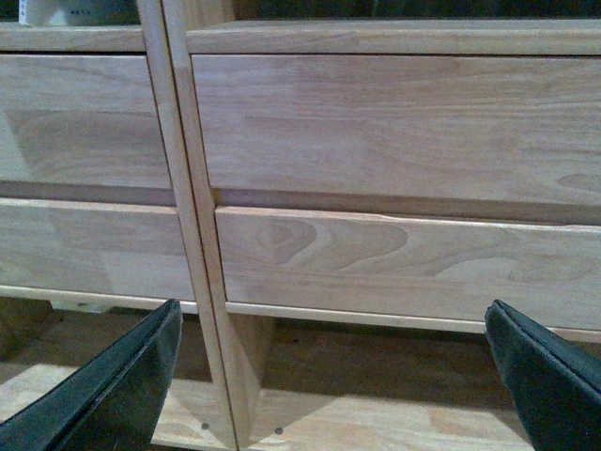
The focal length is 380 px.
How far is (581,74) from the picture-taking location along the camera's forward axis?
29.4 centimetres

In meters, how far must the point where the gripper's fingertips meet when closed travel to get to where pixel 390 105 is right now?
0.270

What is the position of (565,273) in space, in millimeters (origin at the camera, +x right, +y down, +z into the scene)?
(282, 47, 393)

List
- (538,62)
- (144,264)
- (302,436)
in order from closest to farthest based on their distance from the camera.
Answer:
(538,62) < (144,264) < (302,436)

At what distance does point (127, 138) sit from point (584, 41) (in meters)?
0.406

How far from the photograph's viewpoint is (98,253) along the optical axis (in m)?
0.463

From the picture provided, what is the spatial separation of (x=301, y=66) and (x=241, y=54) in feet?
0.174

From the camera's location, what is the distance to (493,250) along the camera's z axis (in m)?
0.390

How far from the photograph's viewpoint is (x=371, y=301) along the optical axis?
1.462 ft

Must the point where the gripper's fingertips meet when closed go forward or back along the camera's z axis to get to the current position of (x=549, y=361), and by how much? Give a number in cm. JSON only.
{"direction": "back", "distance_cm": 2.3}

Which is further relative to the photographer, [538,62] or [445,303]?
[445,303]

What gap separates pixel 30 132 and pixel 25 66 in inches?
2.69

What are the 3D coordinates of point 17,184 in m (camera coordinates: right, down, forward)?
(-0.329, -0.052, 0.430)

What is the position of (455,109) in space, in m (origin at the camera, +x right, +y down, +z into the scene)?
(0.134, -0.103, 0.320)

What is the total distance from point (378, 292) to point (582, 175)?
22.9cm

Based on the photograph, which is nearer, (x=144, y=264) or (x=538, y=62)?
(x=538, y=62)

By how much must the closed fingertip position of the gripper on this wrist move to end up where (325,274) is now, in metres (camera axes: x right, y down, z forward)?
(0.021, 0.030, 0.333)

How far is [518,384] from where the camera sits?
0.288 ft

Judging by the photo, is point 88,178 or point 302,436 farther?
point 302,436

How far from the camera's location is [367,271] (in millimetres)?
424

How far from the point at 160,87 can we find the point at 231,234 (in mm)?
166

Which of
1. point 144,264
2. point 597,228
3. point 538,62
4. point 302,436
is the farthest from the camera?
point 302,436

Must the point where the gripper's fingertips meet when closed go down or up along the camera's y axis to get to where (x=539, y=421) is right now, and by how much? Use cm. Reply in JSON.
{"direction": "down", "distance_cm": 2.0}

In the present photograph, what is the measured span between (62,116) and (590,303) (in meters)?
0.591

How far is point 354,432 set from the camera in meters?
0.676

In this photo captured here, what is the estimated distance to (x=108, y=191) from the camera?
421 mm

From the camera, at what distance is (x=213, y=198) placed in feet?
1.333
